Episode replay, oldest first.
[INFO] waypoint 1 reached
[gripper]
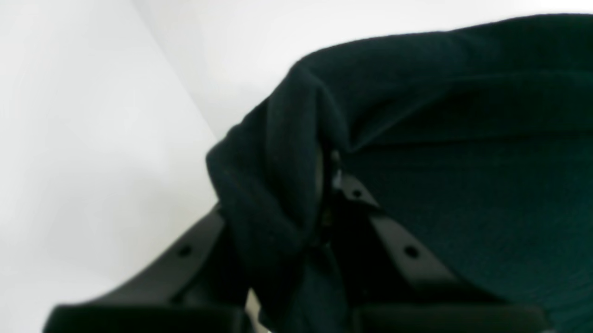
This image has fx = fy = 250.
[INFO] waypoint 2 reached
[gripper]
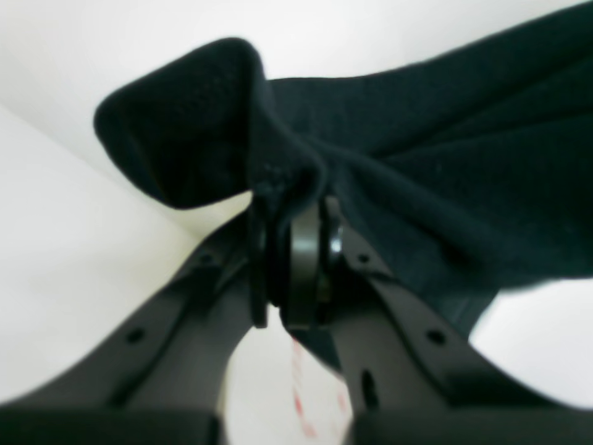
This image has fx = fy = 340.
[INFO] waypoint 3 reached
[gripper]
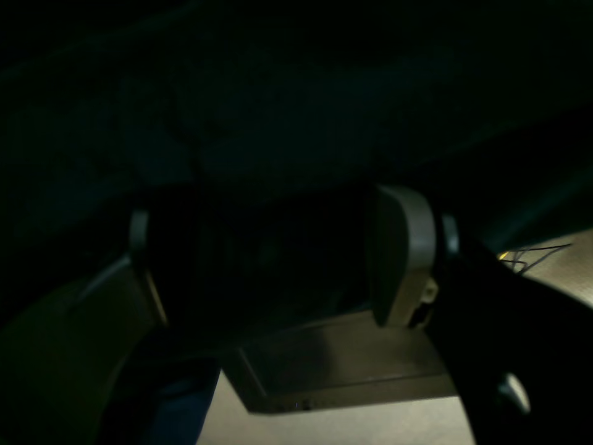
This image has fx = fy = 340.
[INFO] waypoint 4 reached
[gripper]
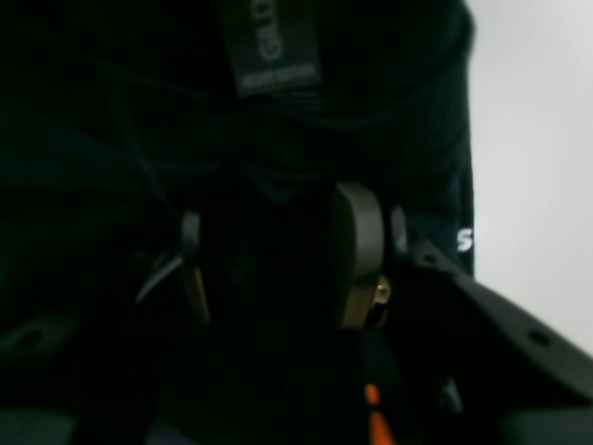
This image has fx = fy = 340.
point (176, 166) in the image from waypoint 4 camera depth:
0.102 m
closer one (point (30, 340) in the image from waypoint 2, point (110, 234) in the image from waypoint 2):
point (30, 340) in the image from waypoint 2
